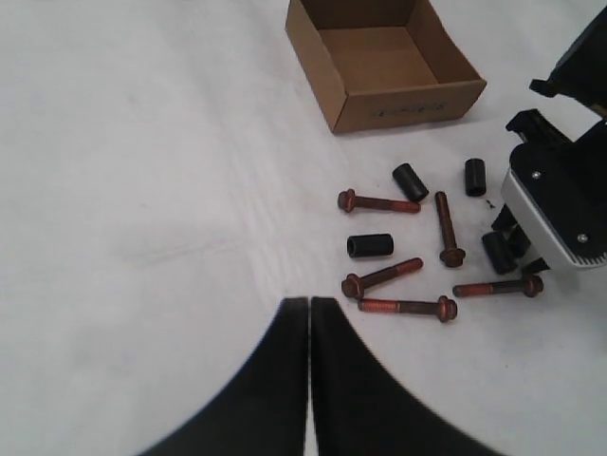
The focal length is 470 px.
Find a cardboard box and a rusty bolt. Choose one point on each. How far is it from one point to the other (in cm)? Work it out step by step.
Cardboard box: at (382, 64), depth ~ 50.6 cm
Rusty bolt: at (529, 285), depth ~ 38.2 cm
Gap across the image ~ 23.8 cm
Depth gap = 50.6 - 38.2 = 12.4 cm
Distance = sqrt(gap across the image**2 + depth gap**2) = sqrt(23.8**2 + 12.4**2) = 26.8 cm
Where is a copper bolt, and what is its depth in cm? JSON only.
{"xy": [355, 285], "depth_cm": 34.7}
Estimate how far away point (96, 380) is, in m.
0.305
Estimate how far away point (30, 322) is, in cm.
31.6
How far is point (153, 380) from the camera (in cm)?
31.2
